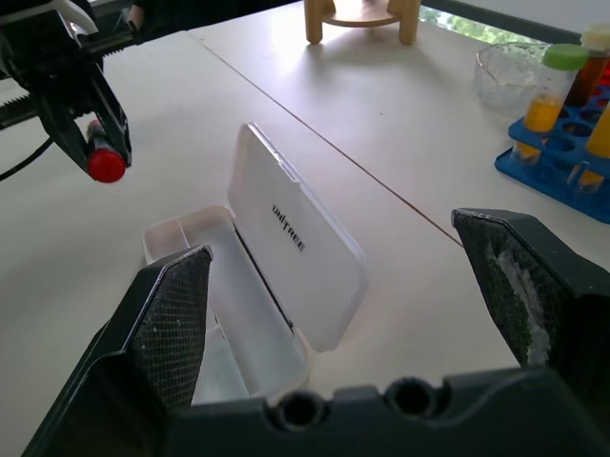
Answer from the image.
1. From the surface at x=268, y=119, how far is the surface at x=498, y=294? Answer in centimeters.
46.1
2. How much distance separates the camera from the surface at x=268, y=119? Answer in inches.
19.8
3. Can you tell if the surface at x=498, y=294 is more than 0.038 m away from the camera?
Yes
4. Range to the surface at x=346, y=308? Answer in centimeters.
22.3
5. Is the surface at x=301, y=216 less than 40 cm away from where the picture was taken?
Yes
